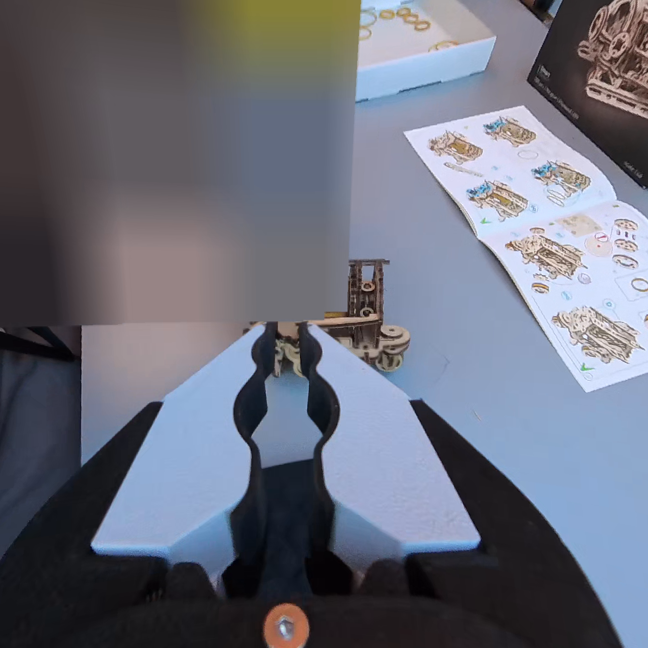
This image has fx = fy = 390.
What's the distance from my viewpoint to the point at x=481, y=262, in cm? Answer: 35cm.
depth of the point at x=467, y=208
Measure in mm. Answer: 375mm.
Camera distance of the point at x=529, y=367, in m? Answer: 0.30m.
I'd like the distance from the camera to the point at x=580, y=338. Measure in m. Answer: 0.31m.
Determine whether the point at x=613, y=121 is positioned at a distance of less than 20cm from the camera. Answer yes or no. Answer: No.
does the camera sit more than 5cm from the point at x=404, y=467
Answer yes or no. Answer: Yes.
